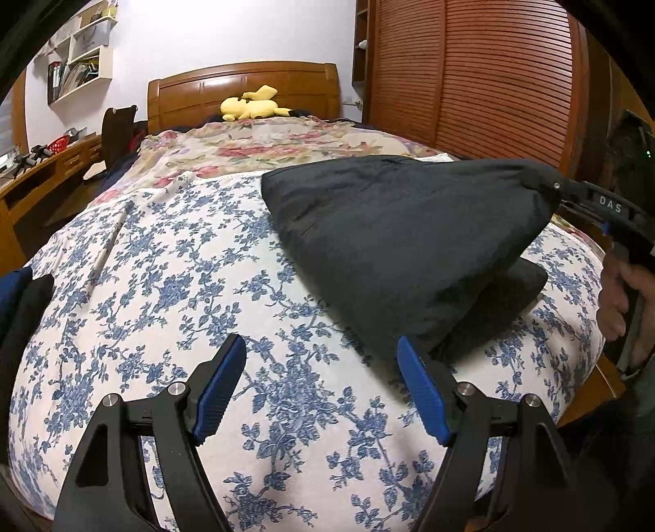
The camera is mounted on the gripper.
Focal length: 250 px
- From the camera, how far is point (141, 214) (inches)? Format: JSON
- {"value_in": 16.4}
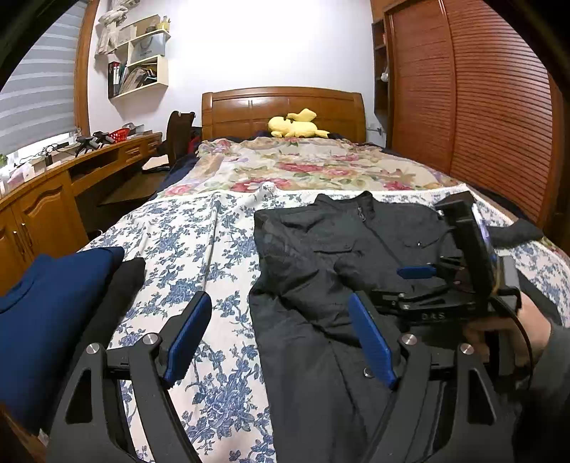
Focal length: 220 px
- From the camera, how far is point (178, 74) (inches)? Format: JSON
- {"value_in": 53.1}
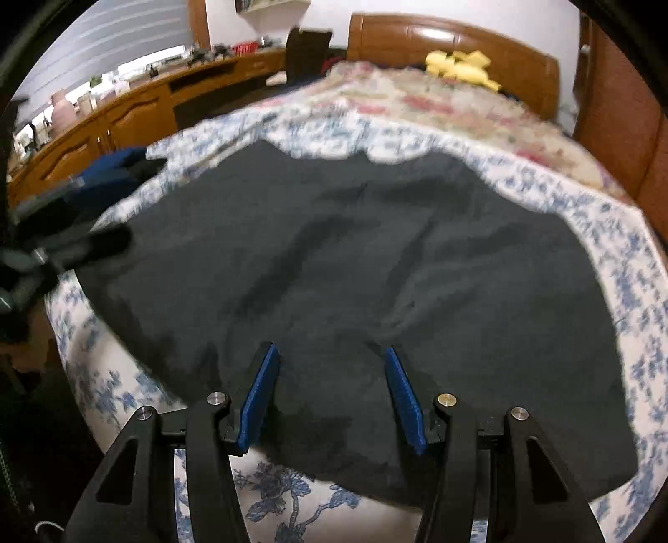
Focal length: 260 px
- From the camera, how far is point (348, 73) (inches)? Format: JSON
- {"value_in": 51.8}
